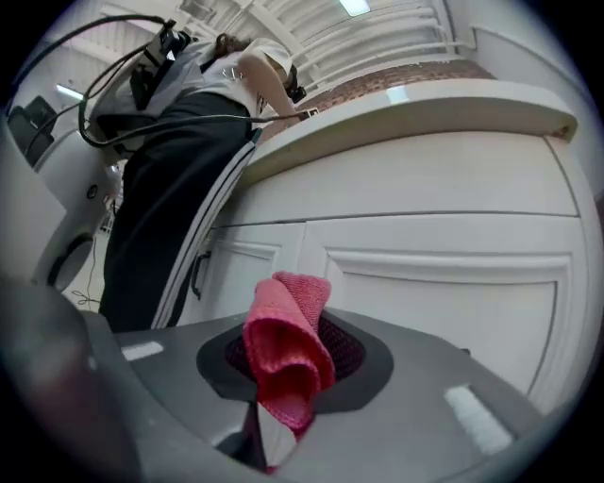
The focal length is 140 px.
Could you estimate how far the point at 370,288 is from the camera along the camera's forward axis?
108mm

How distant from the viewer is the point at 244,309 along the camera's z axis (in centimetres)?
18.9

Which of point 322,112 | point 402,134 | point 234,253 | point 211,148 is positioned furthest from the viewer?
point 234,253

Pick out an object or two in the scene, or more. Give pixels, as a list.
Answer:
- cabinet door (452, 301)
- folded cloth (283, 349)

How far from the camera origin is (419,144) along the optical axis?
107mm

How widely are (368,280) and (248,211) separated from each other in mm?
232

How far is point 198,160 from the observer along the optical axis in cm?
16.9

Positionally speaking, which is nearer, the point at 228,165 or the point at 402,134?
the point at 402,134

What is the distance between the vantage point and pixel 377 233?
114 millimetres

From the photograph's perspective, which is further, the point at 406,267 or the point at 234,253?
the point at 234,253

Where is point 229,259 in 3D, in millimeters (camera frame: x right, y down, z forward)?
(-138, 41, 252)

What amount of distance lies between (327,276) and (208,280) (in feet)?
0.990

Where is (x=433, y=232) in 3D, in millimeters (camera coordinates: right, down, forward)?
(102, -5, 87)

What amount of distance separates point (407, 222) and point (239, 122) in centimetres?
30.2

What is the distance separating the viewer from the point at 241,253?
234 millimetres

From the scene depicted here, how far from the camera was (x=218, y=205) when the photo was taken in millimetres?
216

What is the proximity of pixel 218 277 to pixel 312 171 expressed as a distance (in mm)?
267

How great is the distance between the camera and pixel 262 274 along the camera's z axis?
0.188m
